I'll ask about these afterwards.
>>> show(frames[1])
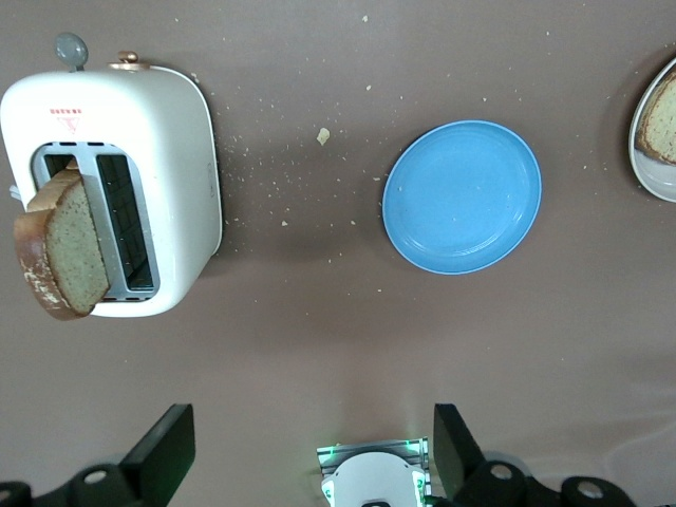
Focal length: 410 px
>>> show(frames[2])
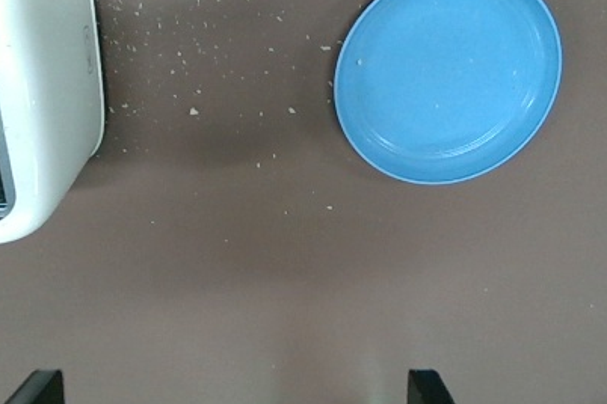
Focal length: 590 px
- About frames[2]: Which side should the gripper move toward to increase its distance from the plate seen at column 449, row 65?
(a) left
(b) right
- a
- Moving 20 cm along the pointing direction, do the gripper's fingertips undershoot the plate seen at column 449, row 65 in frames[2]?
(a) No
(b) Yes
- b
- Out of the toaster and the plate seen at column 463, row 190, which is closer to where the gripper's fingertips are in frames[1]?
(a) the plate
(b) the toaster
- b
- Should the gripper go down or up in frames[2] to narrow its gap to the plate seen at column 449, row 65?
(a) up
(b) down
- a
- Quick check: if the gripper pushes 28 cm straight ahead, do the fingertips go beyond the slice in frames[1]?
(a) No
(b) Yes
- b
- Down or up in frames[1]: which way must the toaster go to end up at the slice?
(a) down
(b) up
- a
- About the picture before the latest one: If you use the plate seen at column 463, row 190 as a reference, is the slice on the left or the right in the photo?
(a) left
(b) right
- a
